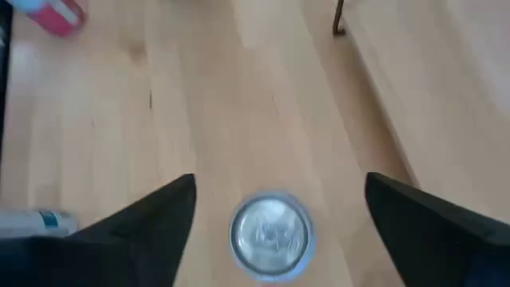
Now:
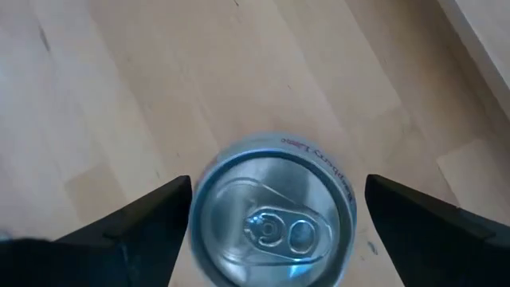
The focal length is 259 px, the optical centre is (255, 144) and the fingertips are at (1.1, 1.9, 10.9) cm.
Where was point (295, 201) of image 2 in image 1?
[284, 225]
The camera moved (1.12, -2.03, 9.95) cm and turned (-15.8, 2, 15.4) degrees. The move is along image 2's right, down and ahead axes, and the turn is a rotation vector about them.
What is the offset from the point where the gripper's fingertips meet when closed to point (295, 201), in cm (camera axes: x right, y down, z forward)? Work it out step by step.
In image 1: (284, 225)
Lens distortion: small
With the camera's turn undone = (284, 225) rotated by (15.8, -2, -15.4) degrees = (284, 143)
Shift in y = 143 - 201 = -58 px
Pixels from centre = 143 - 144 = -1 px
Depth = (focal length · move down - pixels from centre · move ahead) / shift = (259 · (-2.03) - (-1) · 9.95) / (-58) = (-525.77 - (-9.95)) / (-58) = -515.82 / (-58) = 8.9 cm
Right of the camera = (x - centre x) · depth / focal length = (295 - 255) · 8.9 / 259 = 1.4 cm
Down from the camera = (y - centre y) · depth / focal length = (201 - 144) · 8.9 / 259 = 2.0 cm
From the fingertips = (right, down, depth) - fingertips = (1.4, 2.0, 8.9) - (1.1, 1.9, 10.9) = (0.3, 0.1, -2.0) cm
Between the fingers? yes
